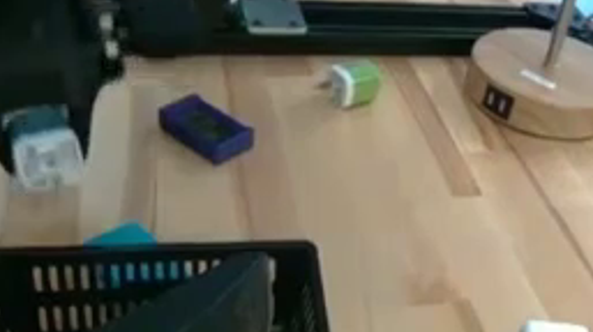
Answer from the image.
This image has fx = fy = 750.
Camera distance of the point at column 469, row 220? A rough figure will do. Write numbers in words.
fifty-one centimetres

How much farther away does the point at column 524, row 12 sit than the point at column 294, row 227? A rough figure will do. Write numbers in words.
twenty-five centimetres

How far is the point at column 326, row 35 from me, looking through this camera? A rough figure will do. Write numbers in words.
sixty-six centimetres

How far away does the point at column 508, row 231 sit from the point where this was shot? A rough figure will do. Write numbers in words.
fifty centimetres

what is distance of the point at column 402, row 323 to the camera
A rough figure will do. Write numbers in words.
forty-three centimetres

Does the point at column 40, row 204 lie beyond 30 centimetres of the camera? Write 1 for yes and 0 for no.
1

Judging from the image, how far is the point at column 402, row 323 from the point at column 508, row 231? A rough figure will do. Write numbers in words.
twelve centimetres

